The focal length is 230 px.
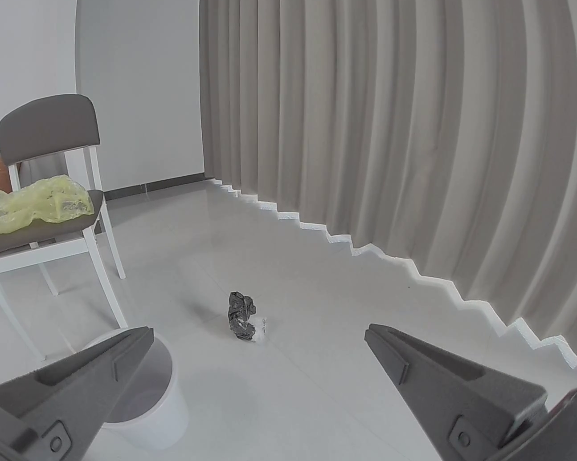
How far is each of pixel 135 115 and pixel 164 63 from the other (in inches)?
22.80

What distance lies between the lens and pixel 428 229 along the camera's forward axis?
95.6 centimetres

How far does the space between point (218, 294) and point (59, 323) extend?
664 millimetres

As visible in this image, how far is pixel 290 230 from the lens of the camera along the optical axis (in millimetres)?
1452

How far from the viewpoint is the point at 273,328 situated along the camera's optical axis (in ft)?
2.521

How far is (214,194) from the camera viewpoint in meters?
2.036

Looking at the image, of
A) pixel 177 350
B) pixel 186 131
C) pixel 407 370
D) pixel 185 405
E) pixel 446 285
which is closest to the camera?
pixel 407 370

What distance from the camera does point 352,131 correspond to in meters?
1.082

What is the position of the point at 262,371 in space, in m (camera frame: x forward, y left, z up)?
(0.618, 0.065, -0.415)

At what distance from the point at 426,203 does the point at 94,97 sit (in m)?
2.515

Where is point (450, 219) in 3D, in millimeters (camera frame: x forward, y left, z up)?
(861, -668, 38)

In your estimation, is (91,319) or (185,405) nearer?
(185,405)

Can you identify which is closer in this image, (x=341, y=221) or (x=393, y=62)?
(x=393, y=62)

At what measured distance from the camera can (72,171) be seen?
98.8 cm

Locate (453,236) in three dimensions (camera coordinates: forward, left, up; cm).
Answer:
(88.4, -70.0, -3.1)

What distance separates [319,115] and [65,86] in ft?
4.929

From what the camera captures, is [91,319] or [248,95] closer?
[91,319]

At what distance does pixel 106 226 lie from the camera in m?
0.774

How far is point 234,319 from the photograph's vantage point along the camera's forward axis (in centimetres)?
64.9

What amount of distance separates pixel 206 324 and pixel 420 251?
971mm

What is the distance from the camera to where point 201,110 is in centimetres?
208.6

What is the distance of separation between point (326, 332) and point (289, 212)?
100.4 cm

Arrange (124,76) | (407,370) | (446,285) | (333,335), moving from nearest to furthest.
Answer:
(407,370) < (333,335) < (446,285) < (124,76)
